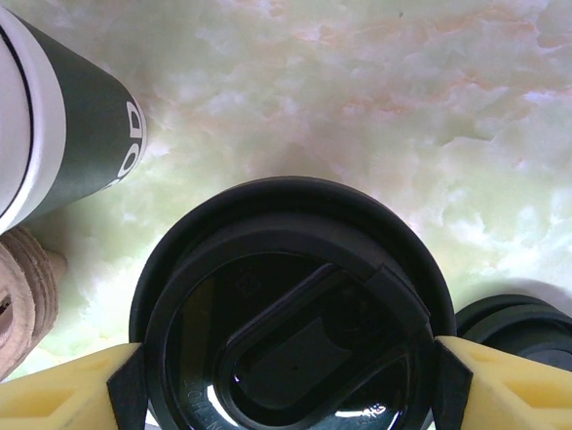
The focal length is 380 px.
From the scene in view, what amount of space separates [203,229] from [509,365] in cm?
7.7

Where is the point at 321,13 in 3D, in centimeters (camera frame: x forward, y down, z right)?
(19.9, -10.7, 1.9)

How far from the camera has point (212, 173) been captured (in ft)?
0.71

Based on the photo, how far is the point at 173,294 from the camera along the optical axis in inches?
3.59

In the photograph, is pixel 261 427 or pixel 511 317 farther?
pixel 511 317

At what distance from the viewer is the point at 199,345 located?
0.10 m

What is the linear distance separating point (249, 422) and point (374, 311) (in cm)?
4.3

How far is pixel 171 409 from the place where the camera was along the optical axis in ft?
0.31

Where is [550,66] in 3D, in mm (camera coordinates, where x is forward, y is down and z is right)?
(199, -78, 139)

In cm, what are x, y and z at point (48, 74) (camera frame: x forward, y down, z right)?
(11.4, -4.3, -7.3)

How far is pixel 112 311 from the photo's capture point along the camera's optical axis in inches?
9.17

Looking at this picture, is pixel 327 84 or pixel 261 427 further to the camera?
pixel 327 84

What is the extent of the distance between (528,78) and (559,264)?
106 millimetres

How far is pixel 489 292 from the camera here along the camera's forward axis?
221 mm

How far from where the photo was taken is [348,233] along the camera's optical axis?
9.5 cm

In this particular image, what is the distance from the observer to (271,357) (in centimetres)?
9.5

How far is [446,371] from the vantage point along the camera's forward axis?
0.271ft

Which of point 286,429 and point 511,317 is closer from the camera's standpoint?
point 286,429

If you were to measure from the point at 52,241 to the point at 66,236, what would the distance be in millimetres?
10

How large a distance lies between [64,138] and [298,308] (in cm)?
9.4
